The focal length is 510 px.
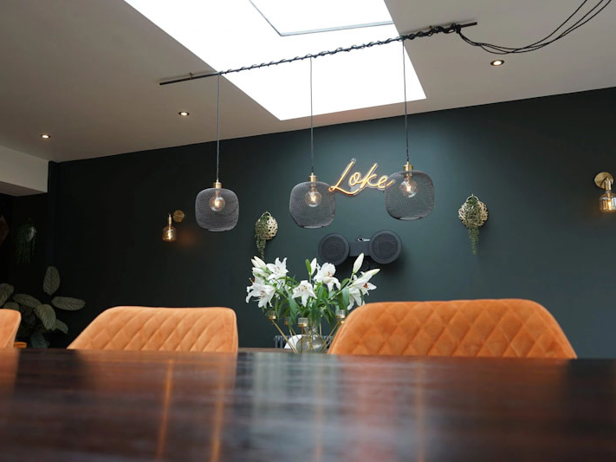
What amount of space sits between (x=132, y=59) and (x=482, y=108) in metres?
2.78

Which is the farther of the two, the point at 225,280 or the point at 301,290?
the point at 225,280

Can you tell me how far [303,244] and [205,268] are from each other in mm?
1067

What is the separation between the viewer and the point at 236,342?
1.39 meters

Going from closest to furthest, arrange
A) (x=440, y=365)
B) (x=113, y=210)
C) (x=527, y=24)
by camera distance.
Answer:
(x=440, y=365) < (x=527, y=24) < (x=113, y=210)

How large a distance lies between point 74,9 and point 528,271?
3592 mm

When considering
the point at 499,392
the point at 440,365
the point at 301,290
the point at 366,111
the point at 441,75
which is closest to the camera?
the point at 499,392

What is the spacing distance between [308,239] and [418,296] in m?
1.12

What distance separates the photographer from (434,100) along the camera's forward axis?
418 cm

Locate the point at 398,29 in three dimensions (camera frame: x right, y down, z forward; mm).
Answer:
(557, -1248, 3167)

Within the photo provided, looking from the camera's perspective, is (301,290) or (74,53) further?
(74,53)

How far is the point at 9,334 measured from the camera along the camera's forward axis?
5.53 feet

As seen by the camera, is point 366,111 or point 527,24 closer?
point 527,24

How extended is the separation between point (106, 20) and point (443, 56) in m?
2.13

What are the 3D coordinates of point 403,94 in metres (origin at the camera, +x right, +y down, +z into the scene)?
(0.78, -1.12, 4.21)

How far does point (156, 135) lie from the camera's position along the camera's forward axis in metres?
5.07

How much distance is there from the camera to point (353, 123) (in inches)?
185

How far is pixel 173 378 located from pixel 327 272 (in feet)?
5.08

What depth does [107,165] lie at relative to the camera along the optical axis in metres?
5.76

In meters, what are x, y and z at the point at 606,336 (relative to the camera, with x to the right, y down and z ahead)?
(2.18, 0.77, 3.74)

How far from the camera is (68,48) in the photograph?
3297 millimetres

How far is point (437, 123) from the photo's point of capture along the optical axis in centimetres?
441

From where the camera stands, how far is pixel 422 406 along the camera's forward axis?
9.3 inches
